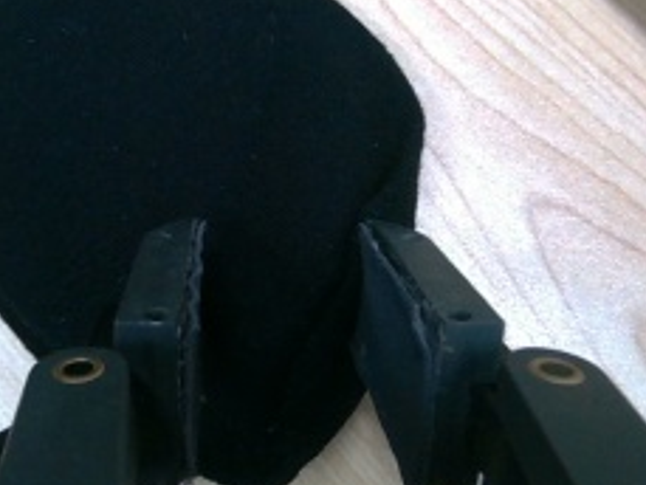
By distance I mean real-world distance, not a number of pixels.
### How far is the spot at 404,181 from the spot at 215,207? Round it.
The spot at 215,207 lies at a distance from the spot at 404,181 of about 3 cm.

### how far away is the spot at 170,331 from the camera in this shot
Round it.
The depth of the spot at 170,331 is 7 cm.

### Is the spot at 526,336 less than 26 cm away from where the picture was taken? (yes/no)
Yes.

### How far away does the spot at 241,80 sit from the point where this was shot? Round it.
The z-distance from the camera to the spot at 241,80 is 10 cm.

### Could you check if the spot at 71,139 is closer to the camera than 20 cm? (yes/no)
Yes.

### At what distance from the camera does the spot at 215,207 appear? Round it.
From the viewpoint of this photo, the spot at 215,207 is 10 cm away.

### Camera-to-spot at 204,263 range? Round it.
From where the picture was taken, the spot at 204,263 is about 10 cm away.

